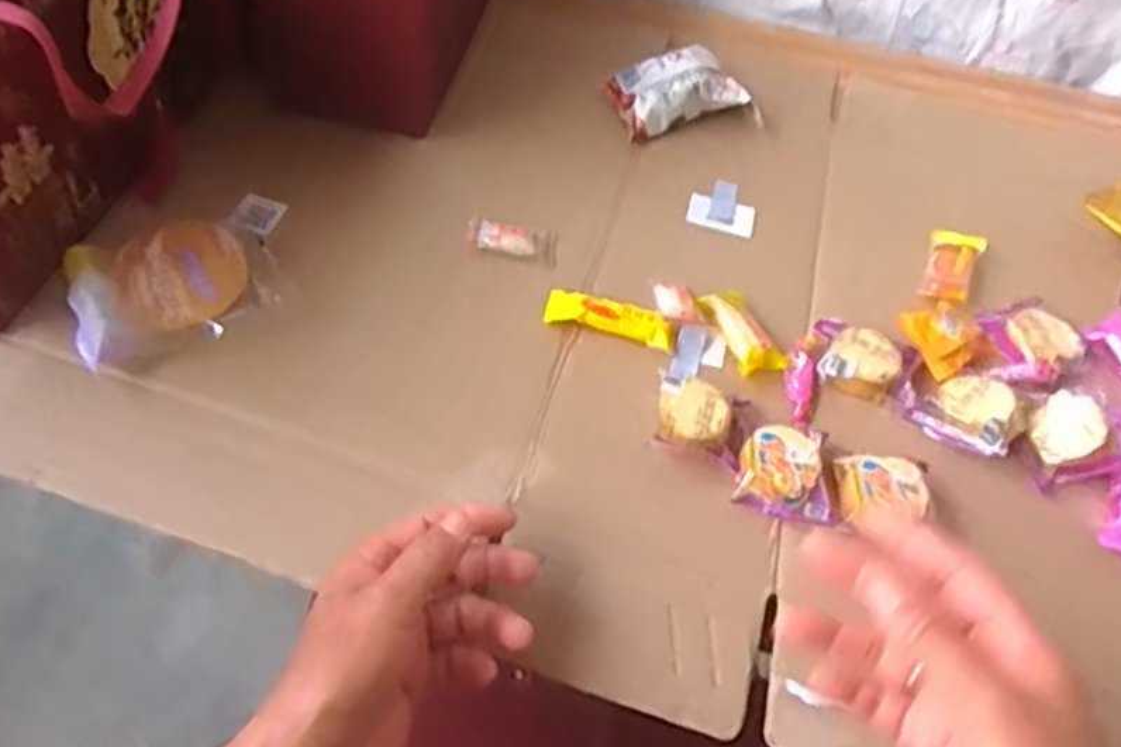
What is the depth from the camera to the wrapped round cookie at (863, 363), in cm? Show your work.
Edge pixels: (825, 349), (906, 377)
Physical size across the line of sight ≈ 5.1 cm
Size in the image = √((906 − 825)² + (377 − 349)²) = 86 px
Focal length ≈ 920 px
Distance from the camera = focal length × physical size ÷ size in the image = 920 × 5.1 ÷ 86 = 54.6 cm
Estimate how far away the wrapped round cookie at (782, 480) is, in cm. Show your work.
Edge pixels: (783, 424), (783, 520)
Physical size across the line of sight ≈ 5.2 cm
Size in the image = 520 − 424 = 96 px
Distance from the camera = focal length × physical size ÷ size in the image = 920 × 5.2 ÷ 96 = 49.8 cm
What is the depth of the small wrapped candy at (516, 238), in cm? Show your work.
Edge pixels: (469, 232), (554, 252)
Physical size across the line of sight ≈ 5.8 cm
Size in the image = √((554 − 469)² + (252 − 232)²) = 87 px
Distance from the camera = focal length × physical size ÷ size in the image = 920 × 5.8 ÷ 87 = 61.3 cm
